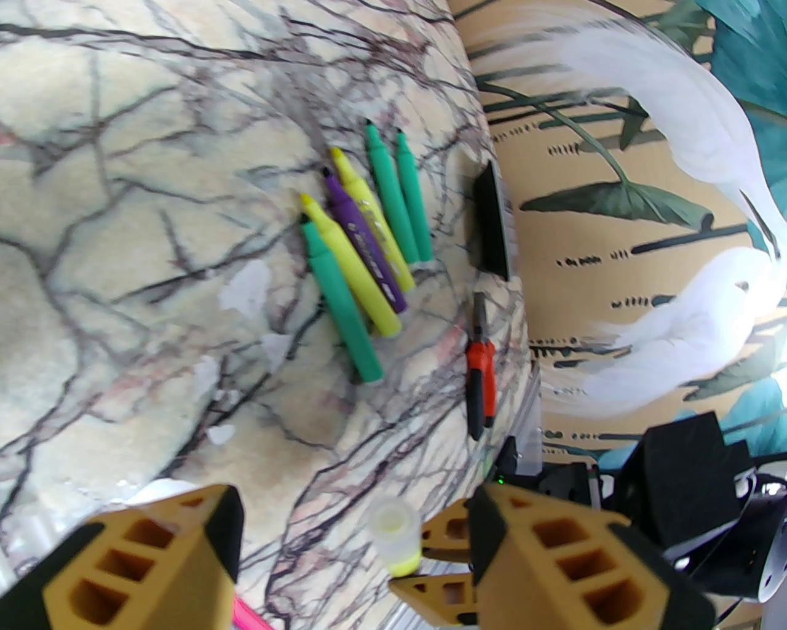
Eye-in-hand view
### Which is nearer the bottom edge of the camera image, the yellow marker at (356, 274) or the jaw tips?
The jaw tips are nearer the bottom of the camera image than the yellow marker at (356, 274).

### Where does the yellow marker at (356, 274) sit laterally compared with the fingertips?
Something like 13 mm right.

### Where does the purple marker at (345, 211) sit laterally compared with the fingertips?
Something like 6 mm right.

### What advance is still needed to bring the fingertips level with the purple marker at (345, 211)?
194 mm or so.

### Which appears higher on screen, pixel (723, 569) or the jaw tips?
In the frame, the jaw tips appear higher than pixel (723, 569).

